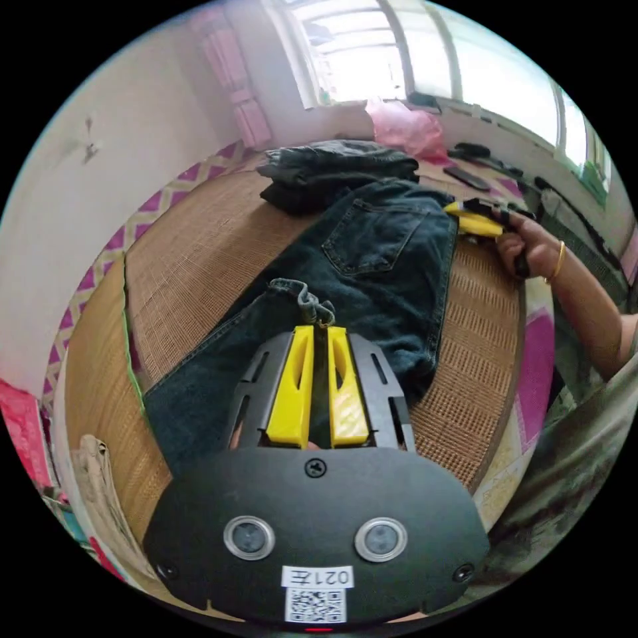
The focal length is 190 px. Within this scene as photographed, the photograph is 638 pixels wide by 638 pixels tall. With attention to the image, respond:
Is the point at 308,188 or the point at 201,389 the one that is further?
the point at 308,188

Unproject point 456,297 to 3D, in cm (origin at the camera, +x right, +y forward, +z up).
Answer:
(38.1, 44.3, 7.8)

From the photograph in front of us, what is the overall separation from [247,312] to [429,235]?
544 mm

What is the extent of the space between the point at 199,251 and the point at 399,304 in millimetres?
992

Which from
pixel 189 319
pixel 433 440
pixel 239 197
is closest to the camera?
pixel 433 440

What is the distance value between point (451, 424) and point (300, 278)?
53.6cm

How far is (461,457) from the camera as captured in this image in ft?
0.907

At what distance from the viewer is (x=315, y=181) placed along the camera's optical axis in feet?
1.993

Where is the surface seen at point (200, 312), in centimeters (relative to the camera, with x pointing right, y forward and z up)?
(-44.7, 60.8, 4.6)

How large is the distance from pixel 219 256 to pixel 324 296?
595 mm

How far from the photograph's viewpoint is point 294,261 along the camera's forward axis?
54.9 cm

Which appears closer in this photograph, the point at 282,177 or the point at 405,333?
the point at 405,333

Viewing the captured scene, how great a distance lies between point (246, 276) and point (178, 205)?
2.250 metres

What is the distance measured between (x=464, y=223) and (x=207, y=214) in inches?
61.33

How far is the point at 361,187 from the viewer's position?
0.608 meters

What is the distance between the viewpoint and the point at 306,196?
0.673 m

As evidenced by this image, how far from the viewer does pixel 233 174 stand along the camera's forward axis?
1601 millimetres

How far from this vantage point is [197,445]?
348 millimetres

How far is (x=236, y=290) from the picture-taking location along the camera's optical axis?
0.620 metres

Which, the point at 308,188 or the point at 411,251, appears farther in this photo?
the point at 308,188

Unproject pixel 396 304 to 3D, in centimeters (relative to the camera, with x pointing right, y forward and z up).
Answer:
(18.1, 43.0, 5.0)

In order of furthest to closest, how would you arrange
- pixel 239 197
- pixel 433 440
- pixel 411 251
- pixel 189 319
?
pixel 239 197 > pixel 189 319 > pixel 411 251 > pixel 433 440

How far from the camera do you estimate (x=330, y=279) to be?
0.518 m
